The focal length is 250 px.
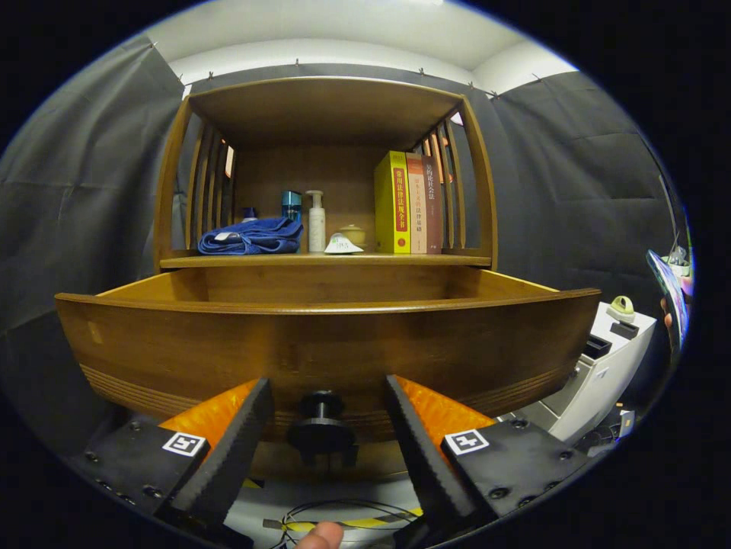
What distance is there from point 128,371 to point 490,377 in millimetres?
300

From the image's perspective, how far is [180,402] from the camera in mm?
128

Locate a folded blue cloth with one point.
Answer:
(251, 236)

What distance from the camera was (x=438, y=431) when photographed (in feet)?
0.265

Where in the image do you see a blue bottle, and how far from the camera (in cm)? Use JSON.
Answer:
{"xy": [292, 204], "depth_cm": 66.4}

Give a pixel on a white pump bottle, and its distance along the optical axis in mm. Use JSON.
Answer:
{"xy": [316, 223], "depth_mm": 661}

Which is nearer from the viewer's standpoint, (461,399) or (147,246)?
(461,399)

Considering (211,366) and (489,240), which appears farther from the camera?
(489,240)

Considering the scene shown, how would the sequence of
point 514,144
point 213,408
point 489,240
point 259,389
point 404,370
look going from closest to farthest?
point 213,408 < point 259,389 < point 404,370 < point 489,240 < point 514,144

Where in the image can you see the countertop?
(324, 261)

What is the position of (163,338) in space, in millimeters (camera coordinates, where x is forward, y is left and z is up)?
(124, 136, -49)

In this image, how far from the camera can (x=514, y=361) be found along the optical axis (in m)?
0.168

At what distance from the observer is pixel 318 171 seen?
72.7 centimetres

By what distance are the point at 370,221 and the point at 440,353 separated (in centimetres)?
65.0

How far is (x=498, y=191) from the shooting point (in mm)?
1101

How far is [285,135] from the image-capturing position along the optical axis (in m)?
0.654

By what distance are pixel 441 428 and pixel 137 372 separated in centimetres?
21.9

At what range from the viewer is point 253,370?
135mm

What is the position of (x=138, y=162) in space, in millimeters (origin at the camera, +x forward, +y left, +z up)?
(632, 957, 600)

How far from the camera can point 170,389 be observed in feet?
0.418

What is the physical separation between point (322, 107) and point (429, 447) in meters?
0.751
